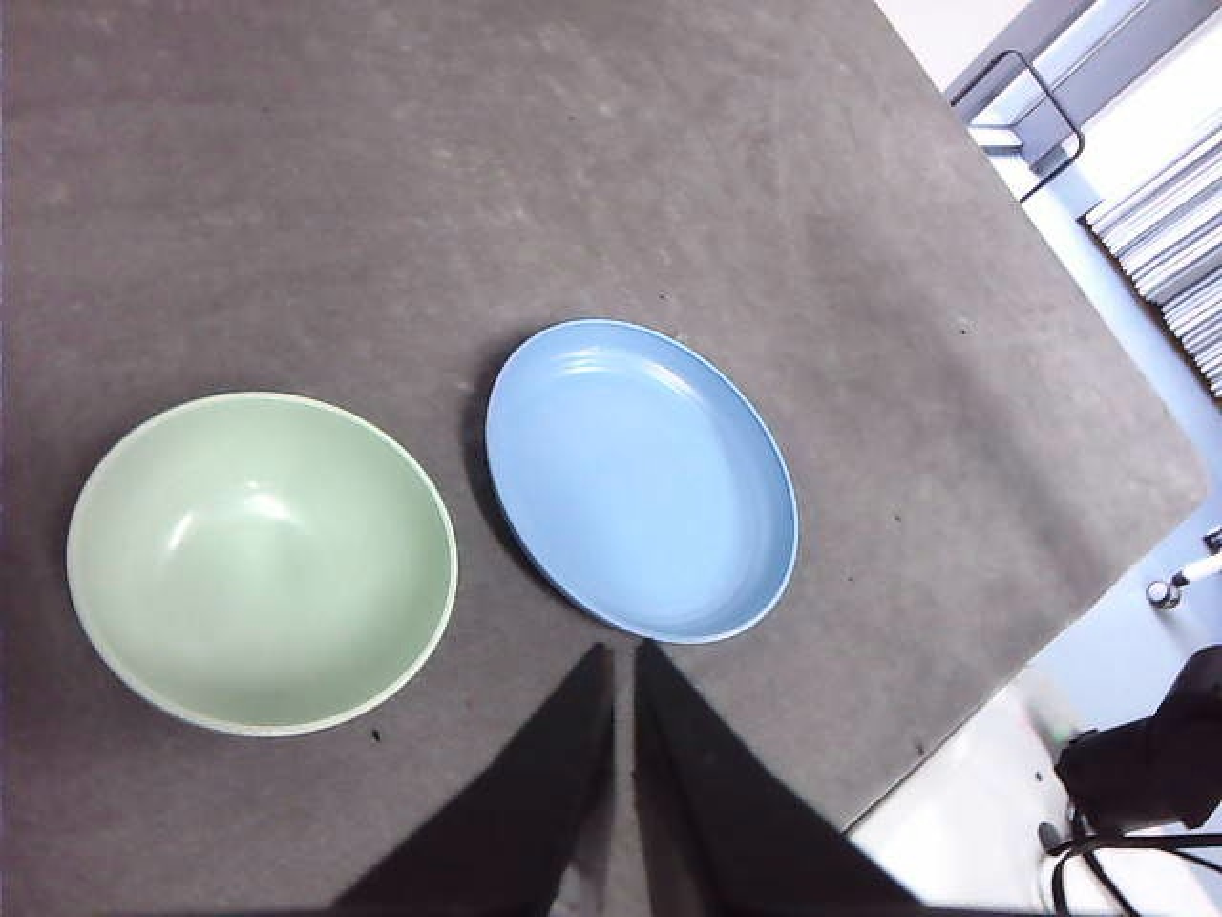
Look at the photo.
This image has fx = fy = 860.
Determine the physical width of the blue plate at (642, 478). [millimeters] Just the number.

199

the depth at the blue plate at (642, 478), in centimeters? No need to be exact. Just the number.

50

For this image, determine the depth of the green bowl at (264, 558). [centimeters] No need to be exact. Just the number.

37

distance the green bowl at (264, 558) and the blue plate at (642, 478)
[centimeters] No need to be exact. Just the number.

21

